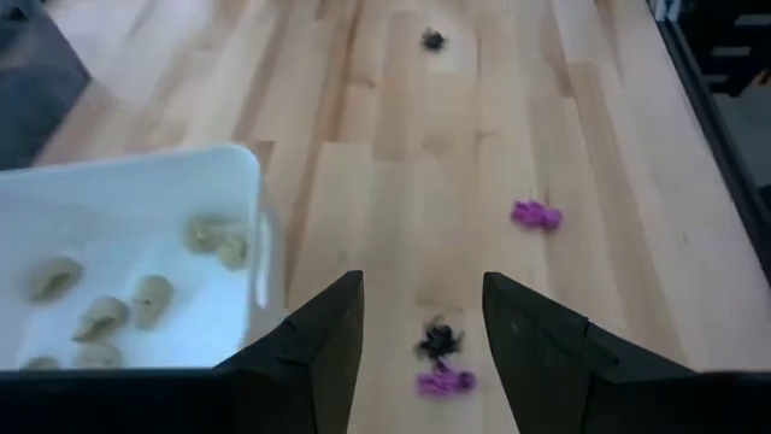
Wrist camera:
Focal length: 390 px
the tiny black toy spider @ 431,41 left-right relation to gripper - right
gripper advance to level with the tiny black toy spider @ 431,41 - 34.2 centimetres
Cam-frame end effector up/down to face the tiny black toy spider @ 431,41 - up
